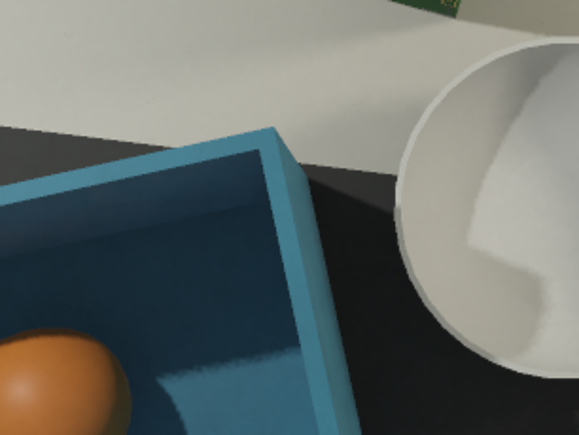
How far does the surface at 87,205 lie from the point of view of this shot (centimetres)?
Answer:
74.1 cm
If I'm looking through this camera, how far away is the bowl at 566,207 (centimetres)?
Answer:
83.6 cm
The surface at 154,103 — depth (centimetres)?
Answer:
86.4 cm
Does the gap between the lens and the surface at 116,369 exceed 200 cm? True or false?
Answer:
false
Along the viewing direction, how far away is the surface at 137,89 (centimetres)?
Answer:
86.5 cm
What is the Euclidean distance between the surface at 337,396 and the surface at 562,10 (centimetres)?
Answer:
25.4 cm
